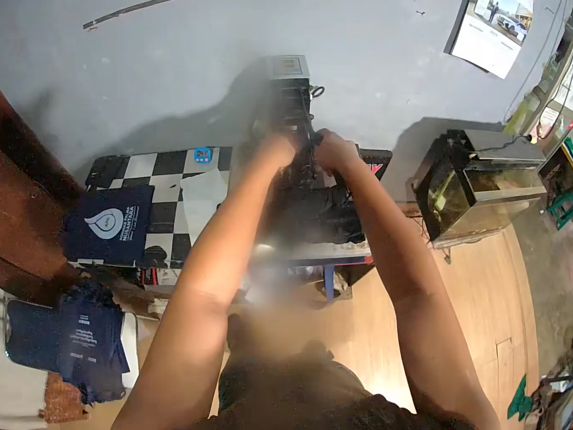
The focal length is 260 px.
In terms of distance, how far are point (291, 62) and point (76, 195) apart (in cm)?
106.9

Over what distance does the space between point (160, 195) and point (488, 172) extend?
5.019 feet

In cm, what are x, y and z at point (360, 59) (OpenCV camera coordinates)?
(26.8, -54.2, 76.7)

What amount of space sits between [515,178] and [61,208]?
2.296 meters

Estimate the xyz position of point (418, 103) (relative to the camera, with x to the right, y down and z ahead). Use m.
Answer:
(0.580, -0.477, 0.949)

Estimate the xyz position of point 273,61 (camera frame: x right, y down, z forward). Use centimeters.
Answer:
(-3.6, -46.9, 69.5)

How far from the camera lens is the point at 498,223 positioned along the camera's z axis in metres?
1.261

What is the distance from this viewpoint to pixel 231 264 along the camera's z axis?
35.7 centimetres

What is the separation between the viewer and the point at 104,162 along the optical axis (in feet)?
3.161

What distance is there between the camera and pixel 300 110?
681mm

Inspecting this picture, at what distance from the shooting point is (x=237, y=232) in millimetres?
369

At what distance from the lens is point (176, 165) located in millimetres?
957

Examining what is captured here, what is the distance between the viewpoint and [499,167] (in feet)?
3.306

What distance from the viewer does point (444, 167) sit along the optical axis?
121.9cm

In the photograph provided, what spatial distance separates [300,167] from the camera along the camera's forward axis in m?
0.617
